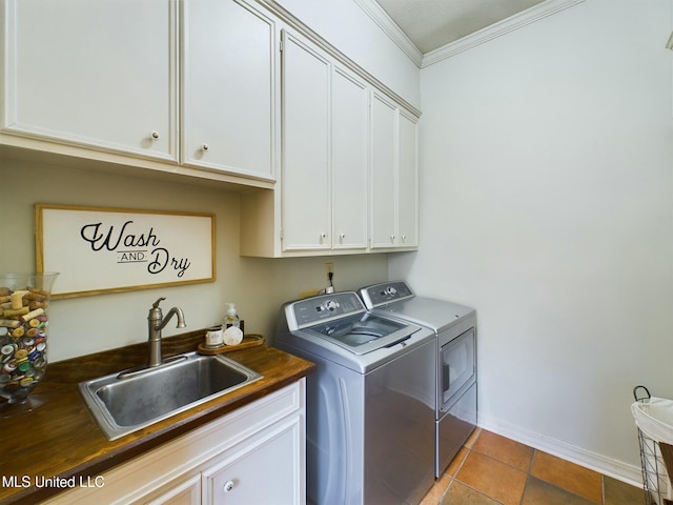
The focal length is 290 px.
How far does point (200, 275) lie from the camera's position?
1.36 metres

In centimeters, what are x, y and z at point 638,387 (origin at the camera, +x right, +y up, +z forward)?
(168, -75, 158)

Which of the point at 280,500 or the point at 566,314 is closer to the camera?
the point at 280,500

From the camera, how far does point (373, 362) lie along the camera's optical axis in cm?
121

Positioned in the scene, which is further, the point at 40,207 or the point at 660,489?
the point at 660,489

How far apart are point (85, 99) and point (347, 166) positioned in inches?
45.6

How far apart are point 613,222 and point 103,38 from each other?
249 centimetres

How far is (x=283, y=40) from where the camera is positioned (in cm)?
131

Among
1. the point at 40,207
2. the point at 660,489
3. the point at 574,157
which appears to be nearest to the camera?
the point at 40,207

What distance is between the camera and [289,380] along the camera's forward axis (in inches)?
42.3

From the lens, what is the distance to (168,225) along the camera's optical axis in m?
1.26

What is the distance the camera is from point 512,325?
2016 mm

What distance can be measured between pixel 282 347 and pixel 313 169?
955 mm

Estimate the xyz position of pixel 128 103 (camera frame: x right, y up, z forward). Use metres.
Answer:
(-0.65, 0.46, 0.89)

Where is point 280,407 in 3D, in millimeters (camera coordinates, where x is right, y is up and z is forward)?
(-211, -581, 1071)

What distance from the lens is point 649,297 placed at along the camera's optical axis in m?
1.58

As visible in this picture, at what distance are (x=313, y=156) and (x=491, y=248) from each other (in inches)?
58.0

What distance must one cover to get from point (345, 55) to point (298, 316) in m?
1.48

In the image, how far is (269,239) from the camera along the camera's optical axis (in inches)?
52.3

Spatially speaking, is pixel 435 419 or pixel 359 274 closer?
pixel 435 419

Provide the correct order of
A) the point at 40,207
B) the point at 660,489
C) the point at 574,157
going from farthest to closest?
the point at 574,157
the point at 660,489
the point at 40,207

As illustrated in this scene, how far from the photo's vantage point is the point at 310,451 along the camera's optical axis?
4.65 ft

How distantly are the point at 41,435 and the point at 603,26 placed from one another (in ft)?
10.1
